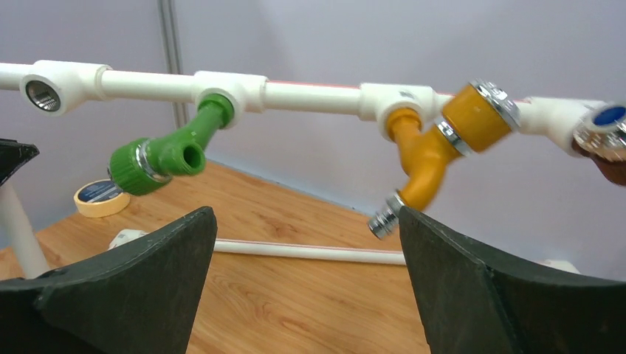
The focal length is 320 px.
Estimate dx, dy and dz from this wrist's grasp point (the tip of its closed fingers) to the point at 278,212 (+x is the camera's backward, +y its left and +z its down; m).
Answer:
(-0.613, 0.069, 0.072)

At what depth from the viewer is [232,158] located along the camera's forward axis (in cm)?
94.7

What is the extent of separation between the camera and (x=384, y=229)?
0.189m

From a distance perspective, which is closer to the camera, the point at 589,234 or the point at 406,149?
the point at 406,149

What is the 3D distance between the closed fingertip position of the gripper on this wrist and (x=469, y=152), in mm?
106

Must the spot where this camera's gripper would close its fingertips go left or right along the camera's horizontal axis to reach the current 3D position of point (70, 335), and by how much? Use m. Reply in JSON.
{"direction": "left", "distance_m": 0.040}

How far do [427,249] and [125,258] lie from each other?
9.6 cm

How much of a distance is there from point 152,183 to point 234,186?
643mm

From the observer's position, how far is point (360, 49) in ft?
2.127

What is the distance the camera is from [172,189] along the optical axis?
819 millimetres

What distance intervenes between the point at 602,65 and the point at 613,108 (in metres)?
0.381

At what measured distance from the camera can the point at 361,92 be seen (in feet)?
0.889

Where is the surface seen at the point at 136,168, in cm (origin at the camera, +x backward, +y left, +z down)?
(-20.3, 11.2, -0.4)

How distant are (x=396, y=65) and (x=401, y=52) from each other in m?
0.025

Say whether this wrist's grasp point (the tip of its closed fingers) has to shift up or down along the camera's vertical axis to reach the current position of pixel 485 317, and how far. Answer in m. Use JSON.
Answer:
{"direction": "down", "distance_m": 0.017}

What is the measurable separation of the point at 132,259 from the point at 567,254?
78.7cm

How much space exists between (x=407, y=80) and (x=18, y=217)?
64.0cm

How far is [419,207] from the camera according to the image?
17.7 cm

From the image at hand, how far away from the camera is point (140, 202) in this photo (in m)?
0.762

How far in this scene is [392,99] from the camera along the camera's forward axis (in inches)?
9.73

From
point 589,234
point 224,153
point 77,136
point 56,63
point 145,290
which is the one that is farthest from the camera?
point 224,153

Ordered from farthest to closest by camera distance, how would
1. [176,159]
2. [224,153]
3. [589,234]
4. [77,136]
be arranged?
[224,153], [77,136], [589,234], [176,159]

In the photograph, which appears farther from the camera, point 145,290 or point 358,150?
point 358,150

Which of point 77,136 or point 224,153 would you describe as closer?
point 77,136

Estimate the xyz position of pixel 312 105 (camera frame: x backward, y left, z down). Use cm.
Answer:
(-27.5, -0.3, -6.0)

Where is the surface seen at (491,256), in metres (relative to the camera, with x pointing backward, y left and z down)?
(-0.086, -0.050, 0.022)

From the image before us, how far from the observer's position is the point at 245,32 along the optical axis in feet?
2.479
